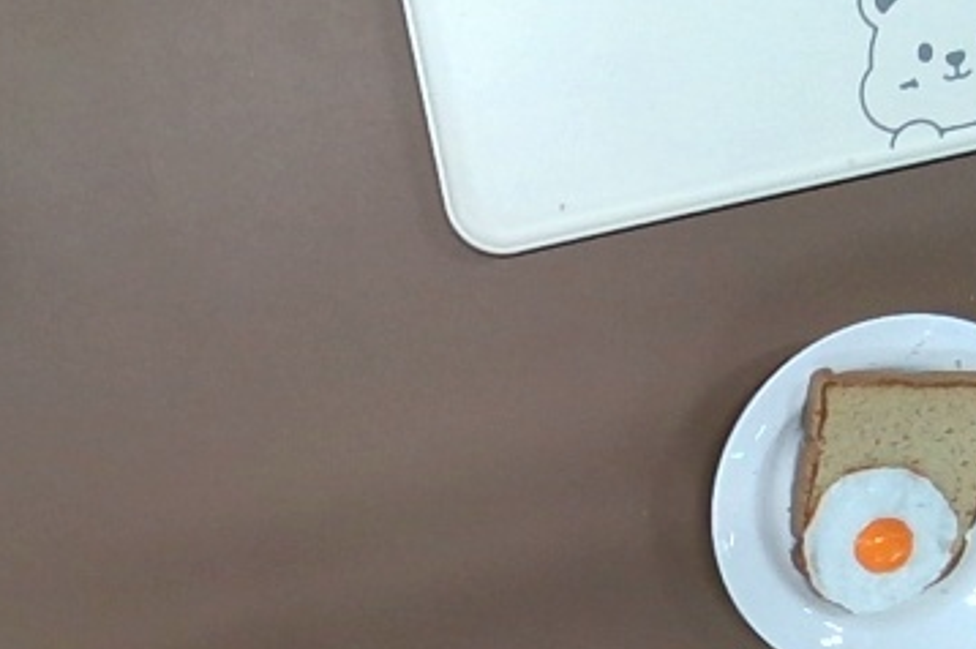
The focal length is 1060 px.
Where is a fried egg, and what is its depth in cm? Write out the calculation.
Location: (881, 538)
Edge pixels: (822, 593), (930, 485)
Size in pixels = √((930 − 822)² + (593 − 485)²) = 153 px
True size ≈ 8.8 cm
Distance = focal length × true size / size in pixels = 1060 × 8.8 / 153 = 61.0 cm
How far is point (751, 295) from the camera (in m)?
0.619
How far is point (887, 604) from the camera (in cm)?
63.3
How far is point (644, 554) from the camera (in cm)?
64.6
